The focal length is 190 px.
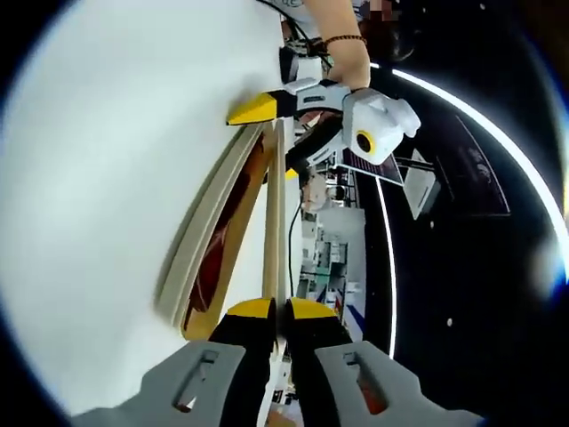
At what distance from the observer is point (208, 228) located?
12.0 cm

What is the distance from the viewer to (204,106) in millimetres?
120

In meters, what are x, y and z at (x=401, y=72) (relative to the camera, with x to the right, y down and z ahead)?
(2.682, -3.128, 2.650)

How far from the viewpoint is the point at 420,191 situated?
250.4cm

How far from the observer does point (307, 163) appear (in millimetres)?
239

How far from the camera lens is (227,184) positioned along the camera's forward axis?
0.142 m

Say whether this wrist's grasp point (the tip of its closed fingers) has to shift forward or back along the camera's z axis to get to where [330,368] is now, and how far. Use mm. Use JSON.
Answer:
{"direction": "back", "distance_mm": 84}

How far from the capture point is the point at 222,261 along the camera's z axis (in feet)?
0.470

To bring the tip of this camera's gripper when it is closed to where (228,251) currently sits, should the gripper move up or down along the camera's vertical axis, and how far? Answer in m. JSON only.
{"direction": "up", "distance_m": 0.023}

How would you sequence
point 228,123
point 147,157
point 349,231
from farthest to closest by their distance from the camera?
point 349,231 → point 228,123 → point 147,157

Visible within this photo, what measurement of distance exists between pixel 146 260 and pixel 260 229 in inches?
8.76

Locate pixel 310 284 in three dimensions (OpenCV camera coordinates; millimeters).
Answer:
(744, 1819, 4486)

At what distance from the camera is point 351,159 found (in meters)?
0.543

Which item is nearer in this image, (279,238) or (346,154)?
(279,238)

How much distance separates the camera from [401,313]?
2.689m

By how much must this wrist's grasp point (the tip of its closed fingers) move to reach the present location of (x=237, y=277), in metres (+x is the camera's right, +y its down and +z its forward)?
(-0.066, 0.025, 0.093)

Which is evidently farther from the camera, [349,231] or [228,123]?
[349,231]

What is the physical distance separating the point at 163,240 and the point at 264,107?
138 mm

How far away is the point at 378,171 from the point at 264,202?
16.52 inches

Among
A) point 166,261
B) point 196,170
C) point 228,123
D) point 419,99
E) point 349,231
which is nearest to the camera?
point 166,261

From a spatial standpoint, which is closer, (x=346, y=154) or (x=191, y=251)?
(x=191, y=251)

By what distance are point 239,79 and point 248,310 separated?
0.212 metres

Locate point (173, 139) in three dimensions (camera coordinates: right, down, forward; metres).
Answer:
(-0.068, -0.046, 0.098)

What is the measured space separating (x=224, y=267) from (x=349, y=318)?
5191 mm

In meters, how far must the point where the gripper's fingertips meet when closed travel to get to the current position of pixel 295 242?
0.594

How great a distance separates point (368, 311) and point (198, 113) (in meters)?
5.371

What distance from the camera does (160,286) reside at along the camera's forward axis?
0.312 ft
